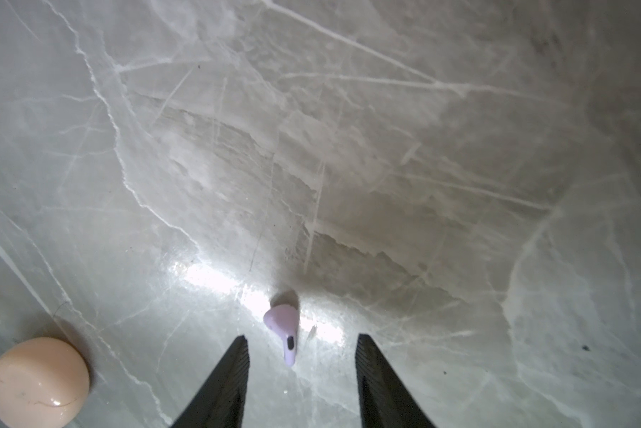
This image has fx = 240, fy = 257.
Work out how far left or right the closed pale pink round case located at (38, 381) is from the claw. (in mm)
Left 135 millimeters
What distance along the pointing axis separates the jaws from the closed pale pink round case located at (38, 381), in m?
0.01 meters
